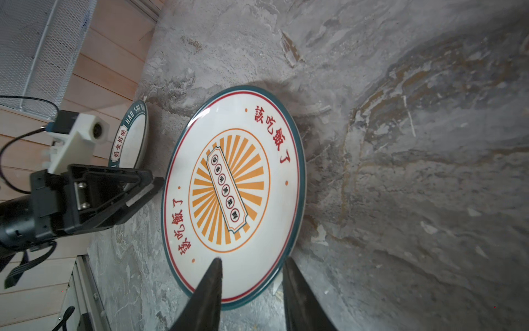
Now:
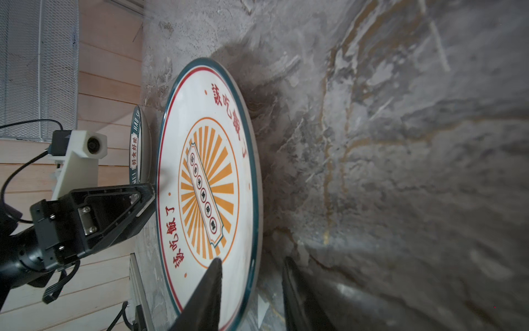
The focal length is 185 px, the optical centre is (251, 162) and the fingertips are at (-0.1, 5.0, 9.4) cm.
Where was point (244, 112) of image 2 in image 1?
[297, 132]
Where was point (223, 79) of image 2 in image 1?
[276, 105]
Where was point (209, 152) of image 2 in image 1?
[238, 155]
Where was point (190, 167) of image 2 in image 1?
[211, 166]
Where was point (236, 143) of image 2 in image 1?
[272, 152]
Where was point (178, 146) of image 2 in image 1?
[198, 147]
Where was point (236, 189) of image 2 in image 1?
[267, 186]
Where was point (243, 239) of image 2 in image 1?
[272, 224]
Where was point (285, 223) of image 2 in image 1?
[308, 212]
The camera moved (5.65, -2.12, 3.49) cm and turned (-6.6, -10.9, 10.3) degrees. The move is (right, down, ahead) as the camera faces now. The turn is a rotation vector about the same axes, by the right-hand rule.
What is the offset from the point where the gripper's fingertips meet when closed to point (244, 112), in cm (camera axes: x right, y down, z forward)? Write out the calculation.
Match in image 1: (297, 132)
Lens distortion: small
Corrected for the turn = (297, 132) rotated by (6.6, 10.9, -10.3) degrees = (330, 95)
Disparity in x = 330 - 244 = 86 px
Pixels from centre = 330 - 251 = 79 px
Depth = (focal length * move right - pixels from centre * move ahead) / disparity = (185 * 5.65 - 79 * 3.49) / 86 = (1045.25 - 275.71) / 86 = 769.54 / 86 = 8.9 cm
Right of the camera = (x - centre x) * depth / focal length = (244 - 251) * 8.9 / 185 = -0.3 cm
Down from the camera = (y - centre y) * depth / focal length = (112 - 162) * 8.9 / 185 = -2.4 cm
Offset = (right, down, depth) - fingertips = (-0.3, -2.4, 8.9) - (-0.1, 5.0, 9.4) = (-0.2, -7.4, -0.5) cm
If I closed now, would that point be between the fingertips? no
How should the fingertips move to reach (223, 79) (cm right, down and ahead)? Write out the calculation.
Match in image 1: (276, 105)
Lens distortion: small
Corrected for the turn = (276, 105) rotated by (6.6, 10.9, -10.3) degrees = (301, 71)
Disparity in x = 301 - 223 = 78 px
Pixels from centre = 301 - 251 = 50 px
Depth = (focal length * move right - pixels from centre * move ahead) / disparity = (185 * 5.65 - 50 * 3.49) / 78 = (1045.25 - 174.5) / 78 = 870.75 / 78 = 11.2 cm
Right of the camera: about -1.7 cm
Down from the camera: about -4.7 cm
Offset = (right, down, depth) - fingertips = (-1.7, -4.7, 11.2) - (-0.1, 5.0, 9.4) = (-1.6, -9.7, 1.8) cm
If I closed now, would that point be between the fingertips? no
